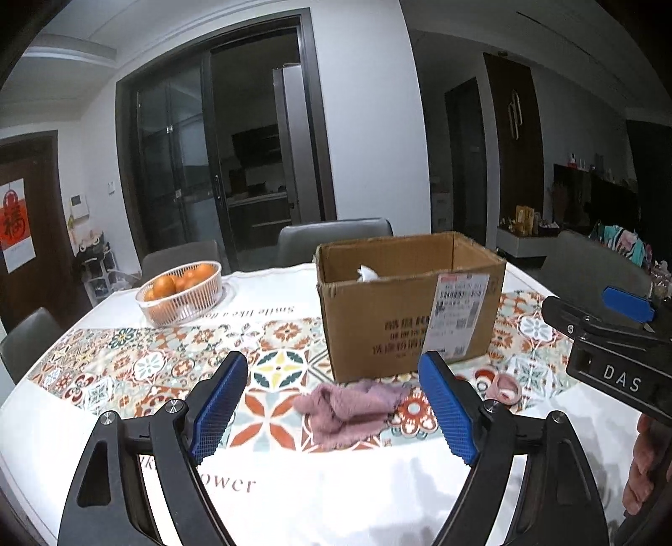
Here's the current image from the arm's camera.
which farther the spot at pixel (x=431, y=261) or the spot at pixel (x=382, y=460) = the spot at pixel (x=431, y=261)
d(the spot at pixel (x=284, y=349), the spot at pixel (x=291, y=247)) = 44.6 cm
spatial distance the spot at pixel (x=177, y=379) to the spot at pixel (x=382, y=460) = 34.1 cm
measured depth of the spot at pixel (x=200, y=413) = 7.0 cm
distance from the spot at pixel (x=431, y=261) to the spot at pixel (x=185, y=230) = 179.8 cm
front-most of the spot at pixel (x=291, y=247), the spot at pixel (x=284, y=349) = the spot at pixel (x=284, y=349)
